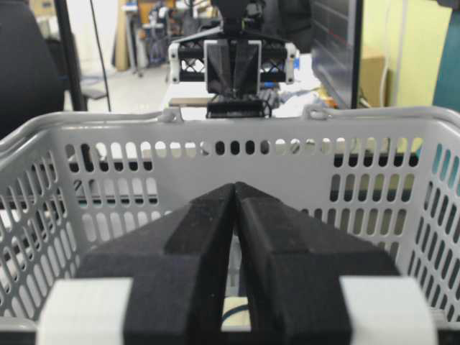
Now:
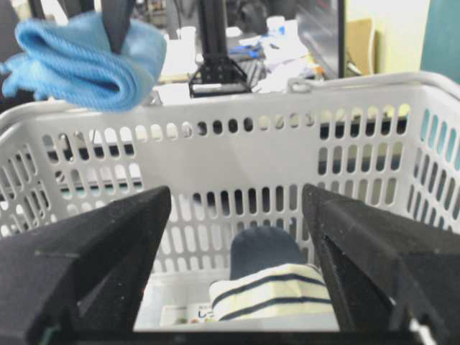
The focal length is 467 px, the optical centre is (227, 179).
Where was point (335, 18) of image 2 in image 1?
[350, 53]
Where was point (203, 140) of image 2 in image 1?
[220, 160]
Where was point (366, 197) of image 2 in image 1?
[376, 226]
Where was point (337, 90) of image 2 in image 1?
[353, 119]
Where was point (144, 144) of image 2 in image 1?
[162, 160]
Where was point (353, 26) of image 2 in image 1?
[366, 62]
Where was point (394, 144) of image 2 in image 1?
[406, 176]
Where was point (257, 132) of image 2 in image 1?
[273, 155]
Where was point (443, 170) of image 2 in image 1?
[453, 204]
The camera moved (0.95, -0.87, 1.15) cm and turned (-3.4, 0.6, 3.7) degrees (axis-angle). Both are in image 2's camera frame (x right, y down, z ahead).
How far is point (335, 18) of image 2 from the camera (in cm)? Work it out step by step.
Match in image 1: (350, 53)
Lens distortion: small
Corrected for the turn = (350, 53) rotated by (3.4, -0.6, -3.7) degrees = (338, 15)
Disparity in x = 338 − 335 = 3 px, too small to triangulate
Depth ≈ 102.1 cm
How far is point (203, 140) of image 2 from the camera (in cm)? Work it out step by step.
Match in image 1: (220, 160)
Lens distortion: small
Corrected for the turn = (220, 160) rotated by (3.4, -0.6, -3.7) degrees = (213, 133)
Disparity in x = 213 − 203 = 10 px
Pixels from centre = 213 − 227 = -14 px
Depth = (focal length × move right − pixels from centre × move ahead) / disparity = (467 × 0.95 − (-14) × 1.15) / 10 = (443.65 − (-16.1)) / 10 = 459.75 / 10 = 46.0 cm
